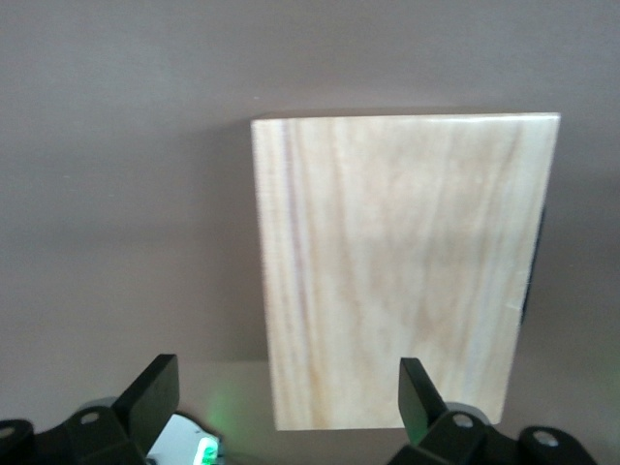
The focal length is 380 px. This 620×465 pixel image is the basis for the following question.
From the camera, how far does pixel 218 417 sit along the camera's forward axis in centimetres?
69.1

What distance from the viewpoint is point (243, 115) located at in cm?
51.0

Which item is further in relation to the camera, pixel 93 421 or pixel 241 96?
pixel 241 96

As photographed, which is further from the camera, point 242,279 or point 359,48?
point 242,279

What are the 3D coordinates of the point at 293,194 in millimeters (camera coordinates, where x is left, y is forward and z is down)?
(18, 333, -38)

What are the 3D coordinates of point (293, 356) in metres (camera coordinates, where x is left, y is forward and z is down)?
(0.021, 0.394, 0.125)

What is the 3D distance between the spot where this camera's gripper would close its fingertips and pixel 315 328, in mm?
220

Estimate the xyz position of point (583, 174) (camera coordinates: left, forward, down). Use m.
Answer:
(-0.393, 0.541, -0.090)

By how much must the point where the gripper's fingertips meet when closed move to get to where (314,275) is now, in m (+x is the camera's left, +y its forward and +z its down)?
(-0.012, 0.196, -0.025)

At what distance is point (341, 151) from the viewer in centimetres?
32.0

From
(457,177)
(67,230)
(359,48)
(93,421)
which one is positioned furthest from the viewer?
(67,230)

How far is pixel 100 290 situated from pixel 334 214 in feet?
1.50

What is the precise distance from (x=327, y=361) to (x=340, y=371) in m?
0.02

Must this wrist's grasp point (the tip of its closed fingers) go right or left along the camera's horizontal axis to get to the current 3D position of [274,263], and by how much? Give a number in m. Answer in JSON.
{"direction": "left", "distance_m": 0.026}

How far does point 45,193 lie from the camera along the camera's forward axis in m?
0.55

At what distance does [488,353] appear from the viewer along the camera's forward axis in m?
0.39

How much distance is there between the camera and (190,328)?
0.62 meters

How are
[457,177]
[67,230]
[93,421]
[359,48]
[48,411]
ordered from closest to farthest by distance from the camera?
[93,421] → [457,177] → [359,48] → [67,230] → [48,411]

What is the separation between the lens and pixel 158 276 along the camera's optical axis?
59.2 centimetres

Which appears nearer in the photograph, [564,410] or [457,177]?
[457,177]

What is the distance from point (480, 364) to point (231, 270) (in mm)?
371

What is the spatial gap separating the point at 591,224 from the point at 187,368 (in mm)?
695

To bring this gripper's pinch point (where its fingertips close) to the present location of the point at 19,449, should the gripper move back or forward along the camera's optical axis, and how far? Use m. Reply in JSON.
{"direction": "back", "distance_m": 0.069}

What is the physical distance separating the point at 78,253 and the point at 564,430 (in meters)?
0.91

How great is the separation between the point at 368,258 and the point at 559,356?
514mm

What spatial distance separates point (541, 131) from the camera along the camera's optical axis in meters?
0.32

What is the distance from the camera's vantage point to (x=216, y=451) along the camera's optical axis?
701mm
